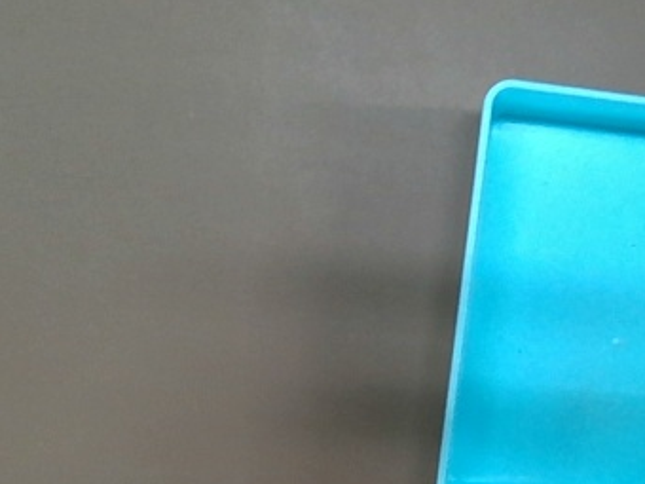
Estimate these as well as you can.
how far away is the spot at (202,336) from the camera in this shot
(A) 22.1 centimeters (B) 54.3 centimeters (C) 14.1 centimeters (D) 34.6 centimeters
B
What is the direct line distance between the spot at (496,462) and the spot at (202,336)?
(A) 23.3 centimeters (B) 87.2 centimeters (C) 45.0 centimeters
A
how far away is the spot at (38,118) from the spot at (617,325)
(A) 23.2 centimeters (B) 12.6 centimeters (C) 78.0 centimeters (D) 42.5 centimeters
D
